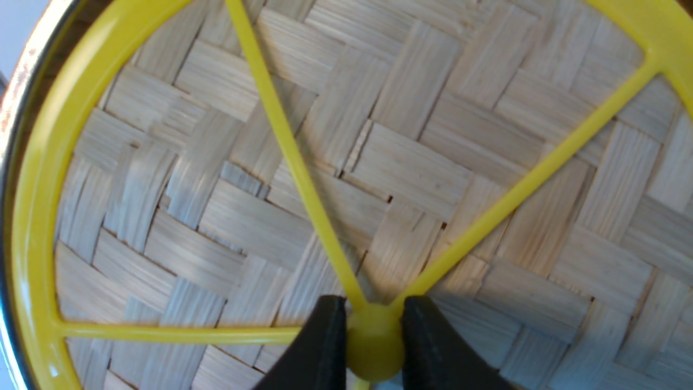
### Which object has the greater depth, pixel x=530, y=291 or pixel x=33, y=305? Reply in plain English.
Pixel x=33, y=305 lies farther out.

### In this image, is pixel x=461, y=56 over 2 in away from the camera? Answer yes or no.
yes

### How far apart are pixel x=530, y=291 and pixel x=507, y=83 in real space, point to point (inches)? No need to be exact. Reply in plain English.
It comes to 2 in.

